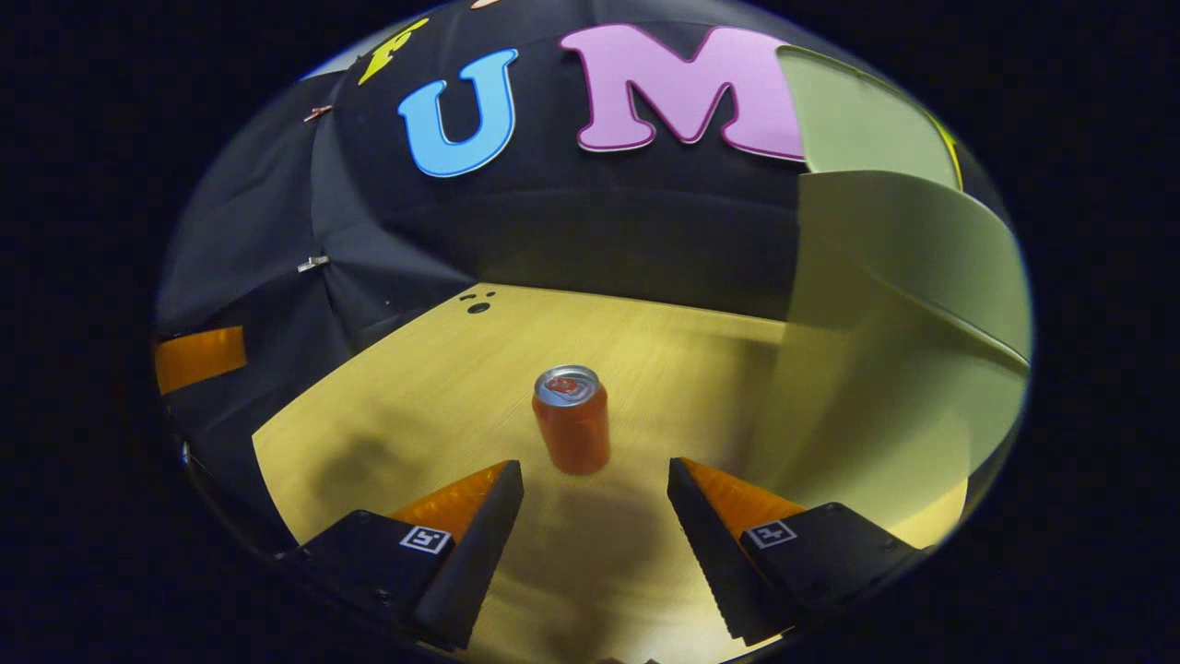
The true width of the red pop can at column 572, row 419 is 0.055 m.
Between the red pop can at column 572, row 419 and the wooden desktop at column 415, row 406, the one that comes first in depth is the red pop can.
